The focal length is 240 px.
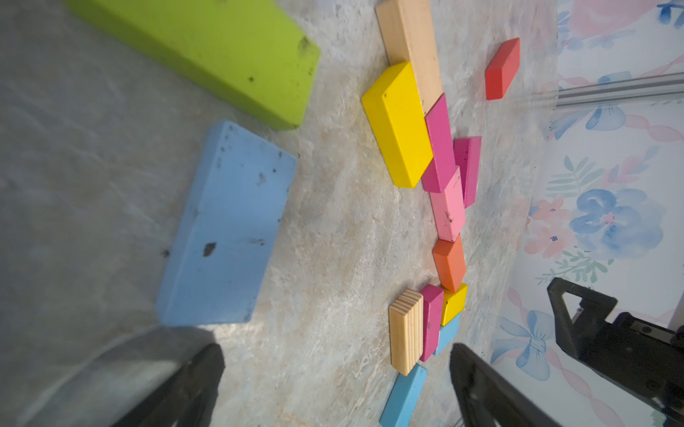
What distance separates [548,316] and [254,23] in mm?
734

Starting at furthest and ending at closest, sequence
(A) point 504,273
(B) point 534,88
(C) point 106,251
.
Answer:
(A) point 504,273, (B) point 534,88, (C) point 106,251

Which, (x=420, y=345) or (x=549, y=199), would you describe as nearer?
(x=420, y=345)

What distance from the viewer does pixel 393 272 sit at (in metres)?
0.177

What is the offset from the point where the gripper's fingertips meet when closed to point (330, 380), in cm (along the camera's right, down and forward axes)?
(-0.4, 4.4, 5.2)

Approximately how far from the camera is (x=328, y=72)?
0.107 m

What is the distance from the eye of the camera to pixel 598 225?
1.691 feet

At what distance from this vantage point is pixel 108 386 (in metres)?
0.073

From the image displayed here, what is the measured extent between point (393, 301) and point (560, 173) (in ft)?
2.111

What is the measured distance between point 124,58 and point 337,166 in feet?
0.270

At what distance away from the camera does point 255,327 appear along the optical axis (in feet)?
0.344

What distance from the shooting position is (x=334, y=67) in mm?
109

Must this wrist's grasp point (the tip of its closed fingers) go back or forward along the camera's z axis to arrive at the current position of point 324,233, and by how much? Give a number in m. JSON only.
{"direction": "forward", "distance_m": 0.027}

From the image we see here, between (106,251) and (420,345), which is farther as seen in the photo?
(420,345)

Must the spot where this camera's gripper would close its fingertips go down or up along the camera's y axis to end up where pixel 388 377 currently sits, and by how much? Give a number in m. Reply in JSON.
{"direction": "down", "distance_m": 0.076}

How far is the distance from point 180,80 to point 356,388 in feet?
0.625

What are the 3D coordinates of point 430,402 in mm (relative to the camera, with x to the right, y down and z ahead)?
(115, 211, 292)

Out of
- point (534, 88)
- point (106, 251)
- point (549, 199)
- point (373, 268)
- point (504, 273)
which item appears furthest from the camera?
point (549, 199)

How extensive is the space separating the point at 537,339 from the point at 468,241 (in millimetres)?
455

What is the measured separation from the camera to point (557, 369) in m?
0.513

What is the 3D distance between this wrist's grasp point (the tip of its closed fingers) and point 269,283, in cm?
3.9

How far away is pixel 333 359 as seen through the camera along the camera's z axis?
0.146 meters

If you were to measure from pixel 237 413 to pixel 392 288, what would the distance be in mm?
118

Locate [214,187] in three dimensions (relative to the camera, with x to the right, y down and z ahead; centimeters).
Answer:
(-3.6, -0.8, 7.0)

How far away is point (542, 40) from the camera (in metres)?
0.367

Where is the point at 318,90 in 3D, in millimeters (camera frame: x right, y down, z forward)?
(-8, -52, 105)
